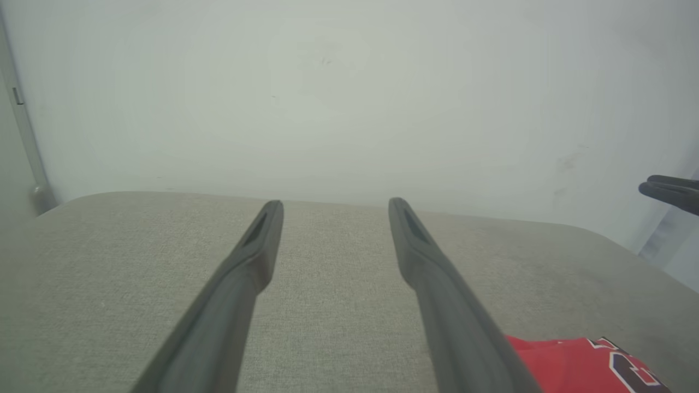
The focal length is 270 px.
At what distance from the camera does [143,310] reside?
0.24 metres

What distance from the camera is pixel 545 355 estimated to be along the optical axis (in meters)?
0.22

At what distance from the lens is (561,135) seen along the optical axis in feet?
2.40

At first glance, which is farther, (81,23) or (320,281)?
(81,23)

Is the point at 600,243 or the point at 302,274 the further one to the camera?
the point at 600,243

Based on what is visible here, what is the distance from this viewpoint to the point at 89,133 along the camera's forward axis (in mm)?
593

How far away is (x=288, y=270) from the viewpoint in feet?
1.04

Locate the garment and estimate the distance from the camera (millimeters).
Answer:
[589, 365], 216 millimeters

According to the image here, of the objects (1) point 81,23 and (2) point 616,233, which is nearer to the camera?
(1) point 81,23

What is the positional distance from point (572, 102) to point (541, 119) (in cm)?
9.5

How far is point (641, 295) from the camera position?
0.39 m

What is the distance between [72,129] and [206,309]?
81.4 cm

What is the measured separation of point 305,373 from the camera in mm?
217

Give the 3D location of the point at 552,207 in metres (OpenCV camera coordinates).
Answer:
(0.647, 0.063, 0.834)

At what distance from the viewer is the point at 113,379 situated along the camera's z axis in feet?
0.62

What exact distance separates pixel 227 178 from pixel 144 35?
34.3cm

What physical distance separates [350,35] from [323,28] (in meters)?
0.06

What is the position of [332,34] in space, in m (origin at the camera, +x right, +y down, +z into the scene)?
(-0.036, -0.331, 0.570)
